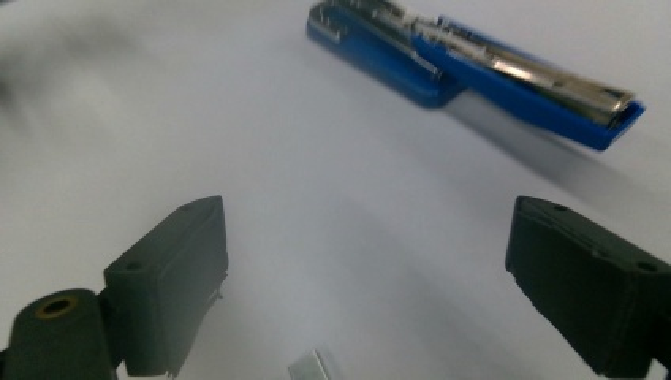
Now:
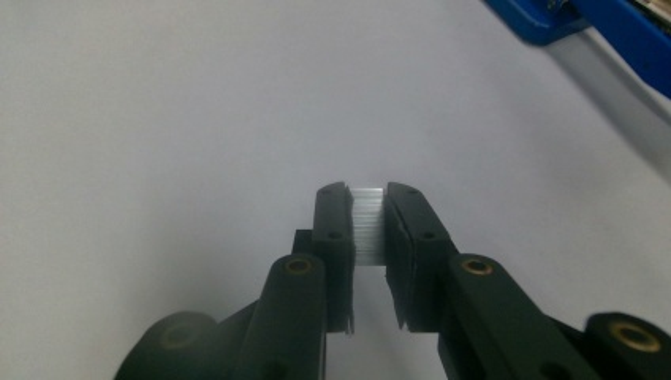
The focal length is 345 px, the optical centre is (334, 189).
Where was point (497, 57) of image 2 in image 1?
[405, 126]
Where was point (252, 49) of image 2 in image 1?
[200, 171]
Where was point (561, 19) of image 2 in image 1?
[445, 85]
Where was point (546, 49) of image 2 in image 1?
[445, 110]
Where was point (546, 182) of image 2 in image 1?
[472, 220]
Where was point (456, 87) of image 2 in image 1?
[376, 159]
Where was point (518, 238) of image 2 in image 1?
[459, 278]
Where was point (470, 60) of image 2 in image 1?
[384, 134]
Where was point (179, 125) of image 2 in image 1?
hidden
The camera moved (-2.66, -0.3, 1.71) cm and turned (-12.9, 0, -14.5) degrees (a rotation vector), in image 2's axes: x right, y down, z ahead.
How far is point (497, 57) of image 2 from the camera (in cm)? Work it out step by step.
In image 1: (405, 126)
Lens distortion: small
Without the rotation = (405, 126) rotated by (12.9, 0, 14.5) degrees = (434, 64)
Disparity in x = 434 − 497 = -63 px
Pixels from centre = 434 − 334 = 100 px
Depth = (focal length × move right − pixels from centre × move ahead) ÷ disparity = (345 × (-2.66) − 100 × 1.71) ÷ (-63) = (-917.7 − 171) ÷ (-63) = -1088.7 ÷ (-63) = 17.3 cm
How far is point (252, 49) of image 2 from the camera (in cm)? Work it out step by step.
In image 1: (200, 171)
Lens distortion: small
Without the rotation = (200, 171) rotated by (12.9, 0, 14.5) degrees = (213, 56)
Disparity in x = 213 − 252 = -39 px
Pixels from centre = 213 − 334 = -121 px
Depth = (focal length × move right − pixels from centre × move ahead) ÷ disparity = (345 × (-2.66) − (-121) × 1.71) ÷ (-39) = (-917.7 − (-206.91)) ÷ (-39) = -710.79 ÷ (-39) = 18.2 cm
